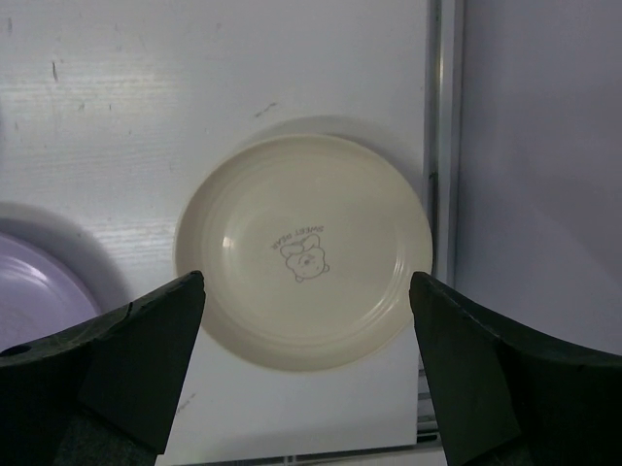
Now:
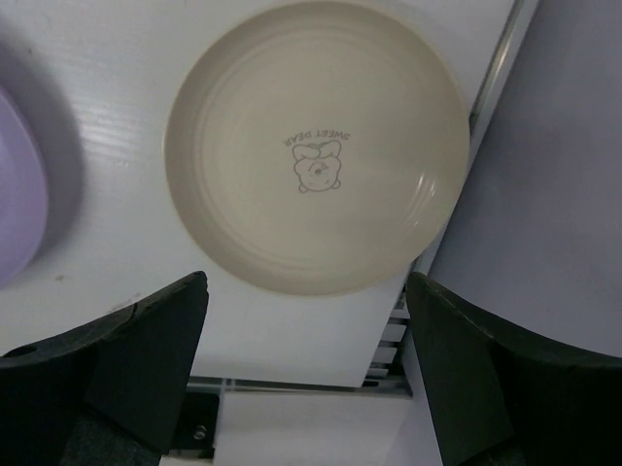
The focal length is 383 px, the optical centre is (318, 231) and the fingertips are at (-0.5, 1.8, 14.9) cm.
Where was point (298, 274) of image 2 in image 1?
[315, 350]
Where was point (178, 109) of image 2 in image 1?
[183, 231]
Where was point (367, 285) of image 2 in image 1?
[381, 347]
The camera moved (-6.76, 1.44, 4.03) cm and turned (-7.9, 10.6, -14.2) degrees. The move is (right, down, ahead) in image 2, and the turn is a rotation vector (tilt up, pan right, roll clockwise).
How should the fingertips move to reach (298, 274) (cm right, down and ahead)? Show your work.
Same point in image 1: (315, 350)
Lens distortion: small
Without the rotation = (315, 350) rotated by (7.9, -10.6, 14.2) degrees = (222, 284)
Shift in x = 222 - 298 = -76 px
Pixels from centre = 222 - 318 = -96 px
Depth = (focal length * move right - pixels from centre * move ahead) / shift = (383 * (-6.76) - (-96) * 4.03) / (-76) = (-2589.08 - (-386.88)) / (-76) = -2202.2 / (-76) = 29.0 cm
Right of the camera = (x - centre x) * depth / focal length = (298 - 318) * 29.0 / 383 = -1.5 cm
Down from the camera = (y - centre y) * depth / focal length = (274 - 231) * 29.0 / 383 = 3.3 cm
From the fingertips = (right, down, depth) - fingertips = (-1.5, 3.3, 29.0) - (-0.5, 1.8, 14.9) = (-1.0, 1.5, 14.1) cm
Between the fingers? no
